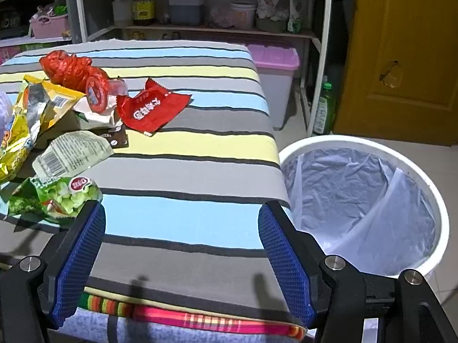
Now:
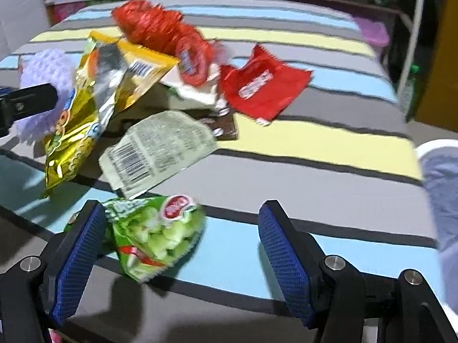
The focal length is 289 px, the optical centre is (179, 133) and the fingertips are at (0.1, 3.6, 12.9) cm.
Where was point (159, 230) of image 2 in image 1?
[68, 197]
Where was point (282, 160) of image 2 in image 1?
[159, 157]
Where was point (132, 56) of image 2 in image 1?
[53, 93]
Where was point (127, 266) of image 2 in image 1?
[47, 211]
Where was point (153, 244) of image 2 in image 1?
[64, 204]
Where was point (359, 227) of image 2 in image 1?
[214, 194]
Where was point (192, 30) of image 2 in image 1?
[97, 71]
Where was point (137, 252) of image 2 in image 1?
[53, 204]
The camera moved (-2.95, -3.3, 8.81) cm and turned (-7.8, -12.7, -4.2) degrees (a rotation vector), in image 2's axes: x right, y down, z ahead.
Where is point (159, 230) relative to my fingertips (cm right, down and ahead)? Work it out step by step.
In image 1: (68, 197)
Lens distortion: small
With the camera's turn undone = (68, 197) rotated by (7.8, 12.7, 4.2) degrees = (136, 149)
Parallax in y = 149 - 230 = -81 px
Pixels from centre = 149 - 133 = 16 px
Depth = (focal length × move down - pixels from centre × move ahead) / parallax = (289 × (-3.3) - 16 × 8.81) / (-81) = (-953.7 - 140.96) / (-81) = -1094.66 / (-81) = 13.5 cm
Right of the camera ≈ -1.0 cm
Down from the camera ≈ 4.8 cm
From the fingertips = (right, down, depth) - fingertips = (-1.0, 4.8, 13.5) - (0.1, 3.6, 12.9) = (-1.1, 1.2, 0.6) cm
Would the fingertips close on that exact spot? maybe
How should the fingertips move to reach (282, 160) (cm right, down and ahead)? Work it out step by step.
In image 1: (159, 157)
Lens distortion: too large to triangulate
Estimated depth ≈ 19.1 cm
Right of the camera ≈ 7.1 cm
Down from the camera ≈ 1.9 cm
From the fingertips = (right, down, depth) - fingertips = (7.1, 1.9, 19.1) - (0.1, 3.6, 12.9) = (7.0, -1.7, 6.2) cm
Would the fingertips close on that exact spot? no
